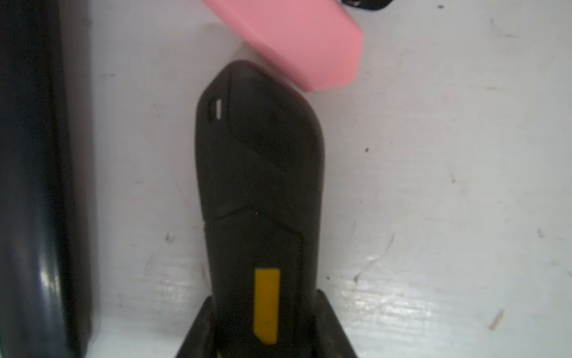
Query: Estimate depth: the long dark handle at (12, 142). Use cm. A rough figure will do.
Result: Depth: 7 cm.
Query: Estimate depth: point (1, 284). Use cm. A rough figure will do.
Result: Depth: 8 cm.
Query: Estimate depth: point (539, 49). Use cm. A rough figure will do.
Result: Depth: 9 cm.
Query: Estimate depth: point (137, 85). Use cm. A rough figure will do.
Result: Depth: 8 cm.
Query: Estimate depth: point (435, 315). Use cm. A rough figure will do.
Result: Depth: 11 cm.
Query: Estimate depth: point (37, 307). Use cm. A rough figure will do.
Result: Depth: 8 cm.
